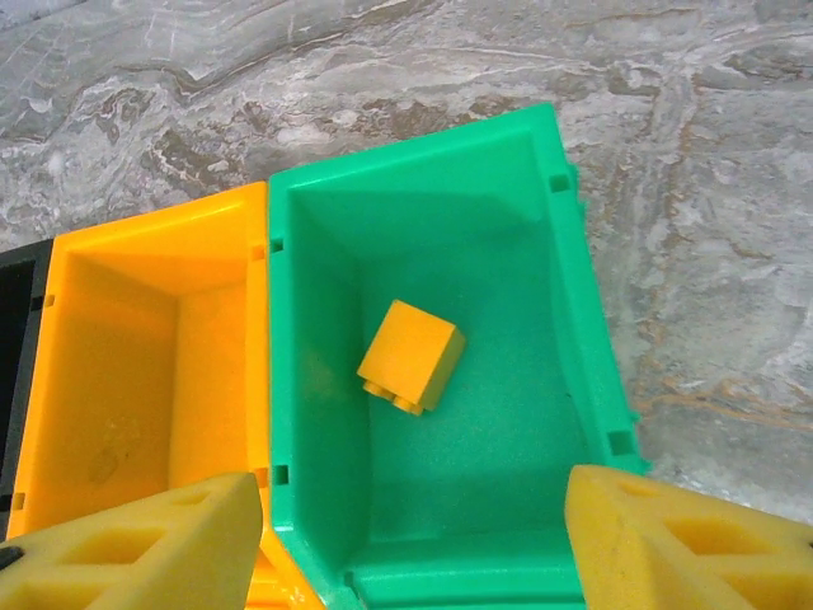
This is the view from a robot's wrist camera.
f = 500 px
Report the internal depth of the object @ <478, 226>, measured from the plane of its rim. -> About 3.1 inches.
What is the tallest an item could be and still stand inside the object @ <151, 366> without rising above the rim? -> About 3.1 inches.
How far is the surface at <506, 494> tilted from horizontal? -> About 0 degrees.
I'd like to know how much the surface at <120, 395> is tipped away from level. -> About 90 degrees.
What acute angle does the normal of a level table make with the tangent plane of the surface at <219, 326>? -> About 90 degrees.
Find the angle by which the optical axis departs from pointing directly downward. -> About 24 degrees.
